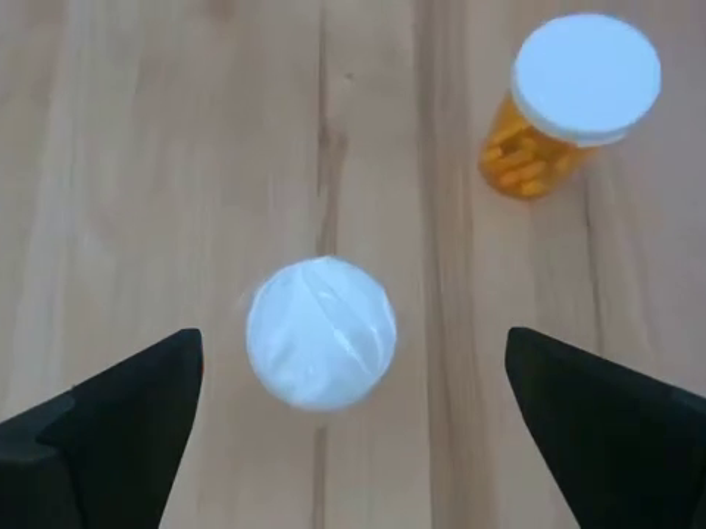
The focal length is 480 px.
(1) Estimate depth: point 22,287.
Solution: 21.1 centimetres, roughly.
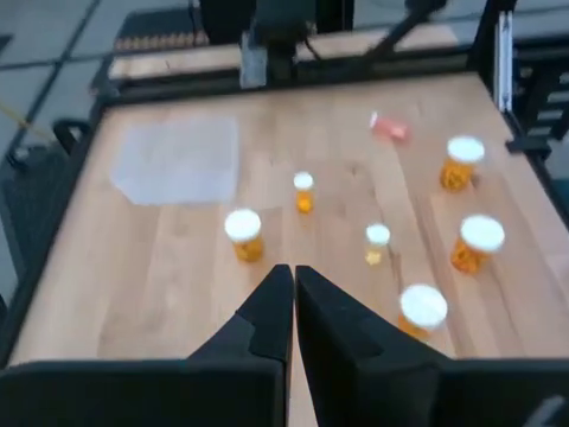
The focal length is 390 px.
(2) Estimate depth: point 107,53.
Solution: 246.4 centimetres, roughly.
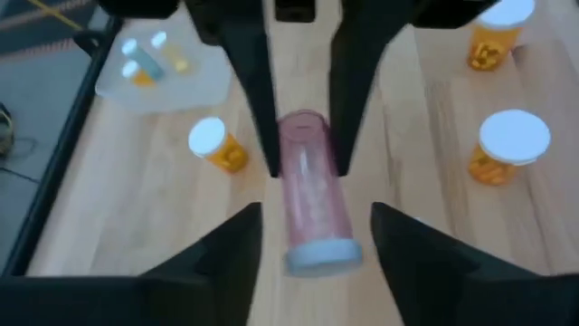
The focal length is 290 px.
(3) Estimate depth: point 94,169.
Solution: 44.5 centimetres, roughly.
